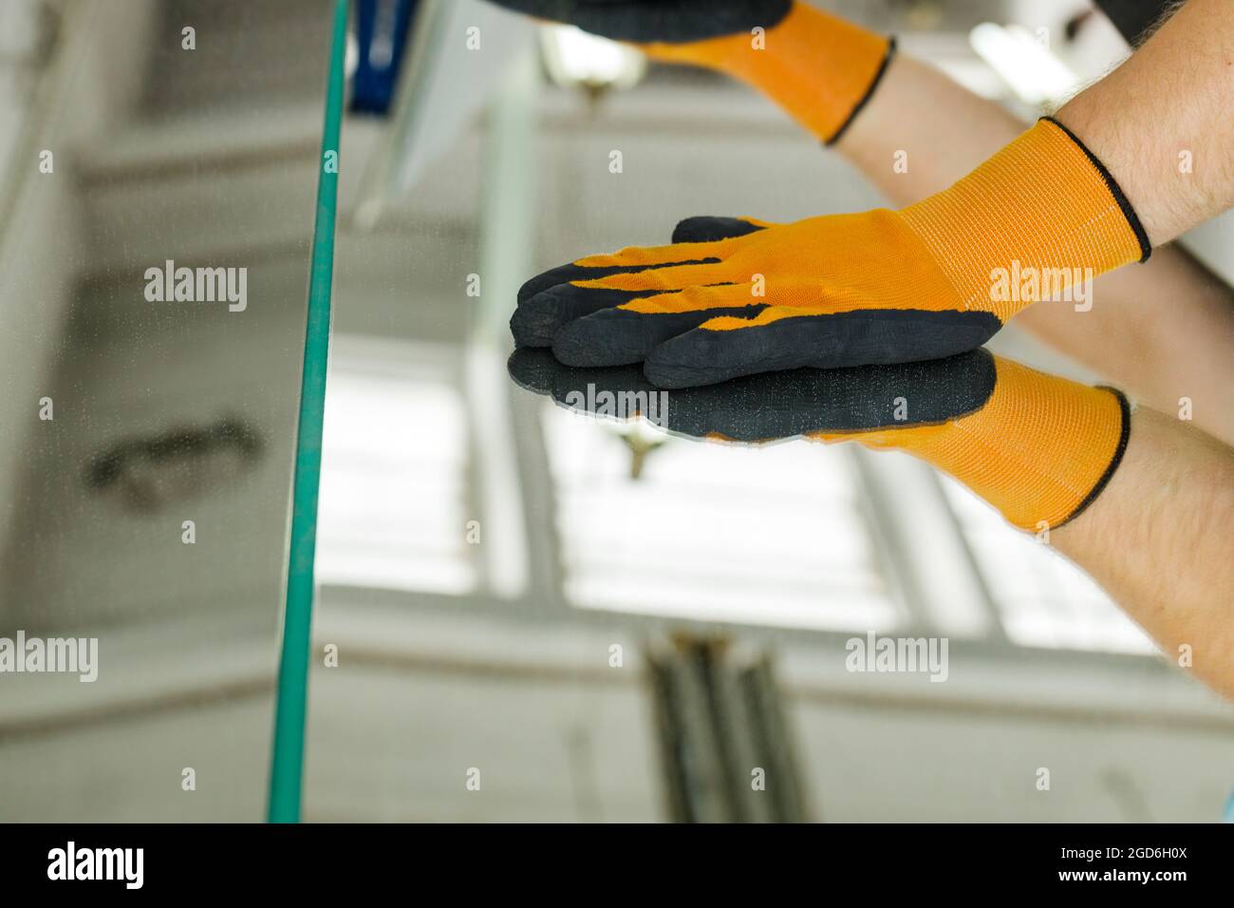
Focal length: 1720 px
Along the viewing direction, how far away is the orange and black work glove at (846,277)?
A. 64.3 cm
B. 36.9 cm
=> A.
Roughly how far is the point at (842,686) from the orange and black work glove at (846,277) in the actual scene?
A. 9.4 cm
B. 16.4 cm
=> B.
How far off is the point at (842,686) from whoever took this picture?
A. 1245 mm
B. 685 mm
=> B.
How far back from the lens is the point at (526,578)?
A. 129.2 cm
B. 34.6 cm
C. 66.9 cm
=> C.
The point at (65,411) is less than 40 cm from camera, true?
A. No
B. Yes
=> A.
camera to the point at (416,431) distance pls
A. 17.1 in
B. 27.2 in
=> B.
